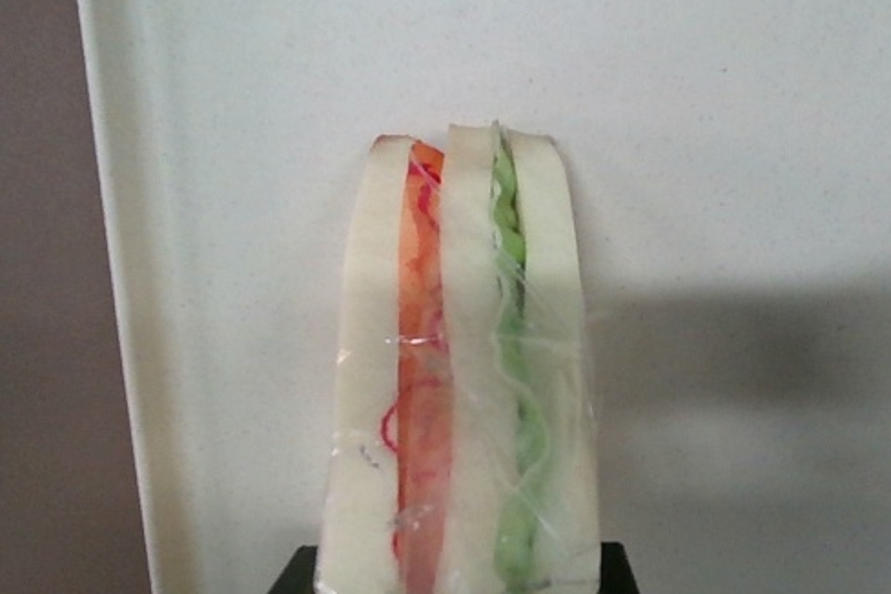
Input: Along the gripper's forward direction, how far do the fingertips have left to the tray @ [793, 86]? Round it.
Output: 2 cm
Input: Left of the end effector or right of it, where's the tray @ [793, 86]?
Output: right
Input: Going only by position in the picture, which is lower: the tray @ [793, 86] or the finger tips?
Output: the finger tips
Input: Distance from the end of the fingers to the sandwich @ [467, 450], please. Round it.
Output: 5 cm
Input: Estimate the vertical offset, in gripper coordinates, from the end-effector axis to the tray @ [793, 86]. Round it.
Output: up by 10 cm
